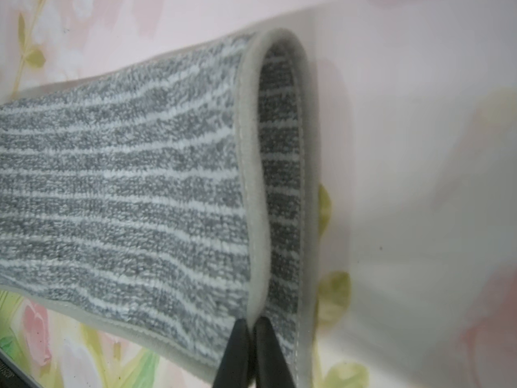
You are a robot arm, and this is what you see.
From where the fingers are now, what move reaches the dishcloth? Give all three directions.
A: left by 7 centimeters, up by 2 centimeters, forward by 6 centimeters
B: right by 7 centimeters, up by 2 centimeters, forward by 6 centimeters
A
